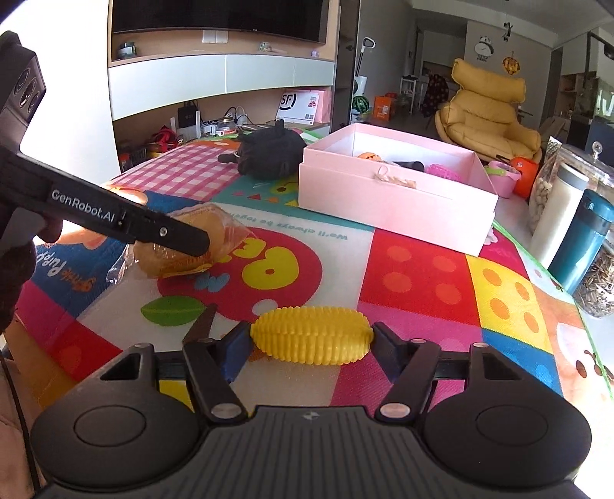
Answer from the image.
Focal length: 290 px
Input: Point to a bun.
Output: x=221, y=233
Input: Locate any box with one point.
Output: x=395, y=200
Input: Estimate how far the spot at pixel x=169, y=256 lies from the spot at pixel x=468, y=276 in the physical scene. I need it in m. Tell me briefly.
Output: I get 0.242 metres.
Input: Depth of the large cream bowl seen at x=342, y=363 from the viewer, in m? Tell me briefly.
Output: I don't see a large cream bowl.
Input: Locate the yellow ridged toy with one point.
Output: x=311, y=335
